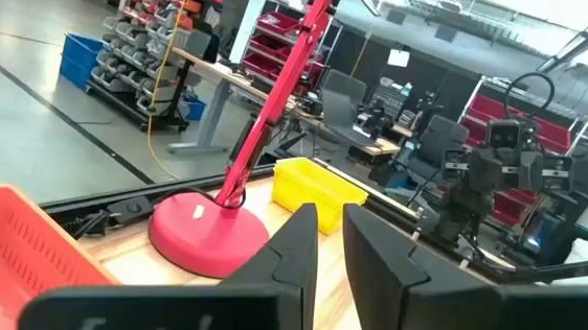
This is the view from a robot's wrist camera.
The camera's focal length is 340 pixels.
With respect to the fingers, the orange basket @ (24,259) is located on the left.
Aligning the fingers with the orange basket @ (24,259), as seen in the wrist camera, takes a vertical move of 0.099 m down.
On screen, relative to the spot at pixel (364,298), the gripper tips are higher.
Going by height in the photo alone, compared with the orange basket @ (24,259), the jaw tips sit higher.
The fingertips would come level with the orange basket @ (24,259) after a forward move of 0.113 m.
